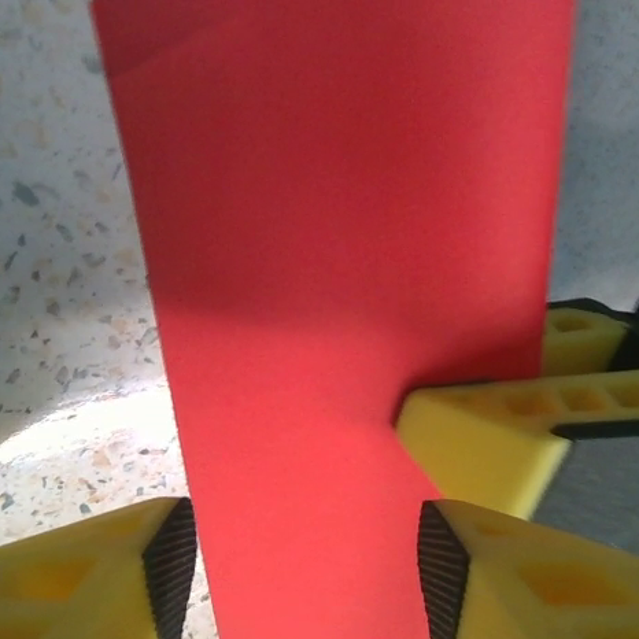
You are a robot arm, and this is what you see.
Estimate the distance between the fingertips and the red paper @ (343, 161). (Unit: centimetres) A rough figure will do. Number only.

7

